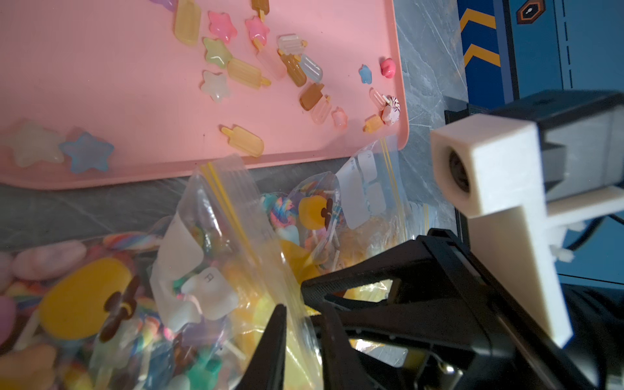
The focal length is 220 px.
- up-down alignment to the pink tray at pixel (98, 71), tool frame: up: 9 cm
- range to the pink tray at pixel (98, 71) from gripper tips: 17 cm
